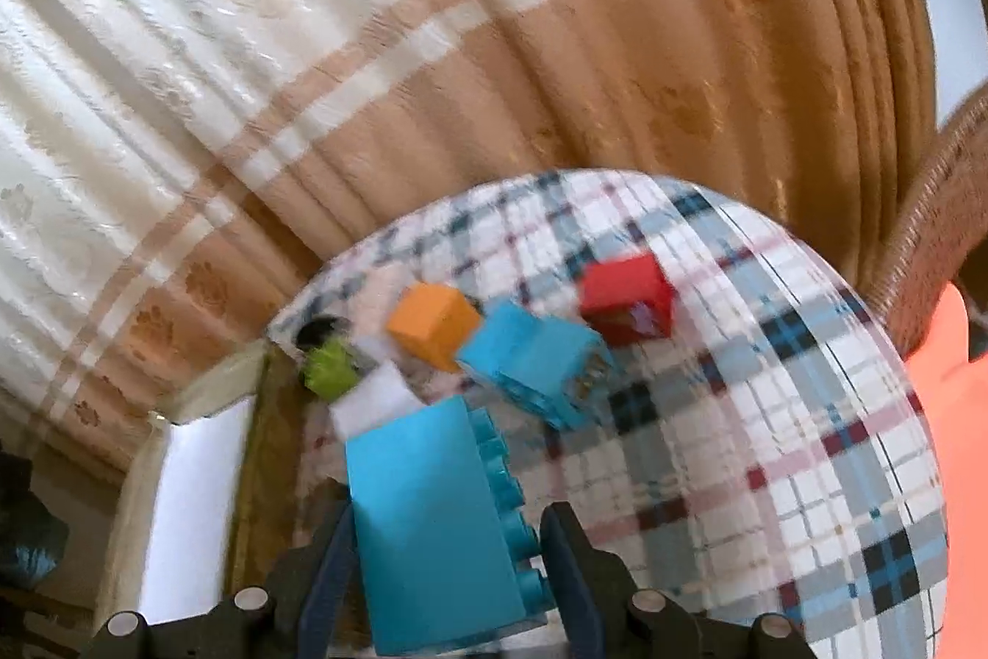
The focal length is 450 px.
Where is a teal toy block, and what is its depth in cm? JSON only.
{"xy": [447, 543], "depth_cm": 10.1}
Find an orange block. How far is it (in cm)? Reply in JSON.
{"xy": [431, 321], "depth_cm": 25.2}
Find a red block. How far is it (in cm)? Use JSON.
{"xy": [626, 298], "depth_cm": 19.1}
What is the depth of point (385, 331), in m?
0.279
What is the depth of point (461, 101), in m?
0.337
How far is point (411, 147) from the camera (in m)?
0.397
